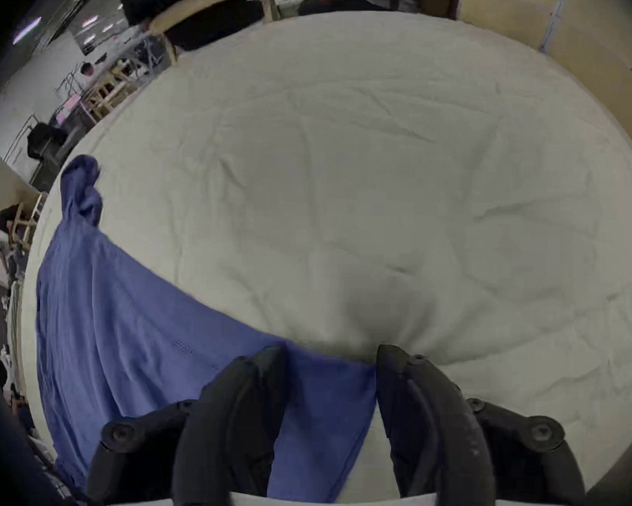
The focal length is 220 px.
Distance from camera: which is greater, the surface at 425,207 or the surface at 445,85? Between the surface at 425,207 and the surface at 445,85, the greater distance from the camera belongs to the surface at 445,85.
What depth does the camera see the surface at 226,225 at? The surface at 226,225 has a depth from the camera of 0.118 metres.
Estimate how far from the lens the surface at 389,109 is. The depth of the surface at 389,109 is 0.130 metres.
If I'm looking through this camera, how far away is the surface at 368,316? Measured from the camera, the surface at 368,316 is 0.087 metres away.
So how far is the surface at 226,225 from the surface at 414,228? The surface at 226,225 and the surface at 414,228 are 0.099 metres apart.
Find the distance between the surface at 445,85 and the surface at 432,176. The real-world distance between the surface at 445,85 and the surface at 432,176 is approximately 0.112 metres.
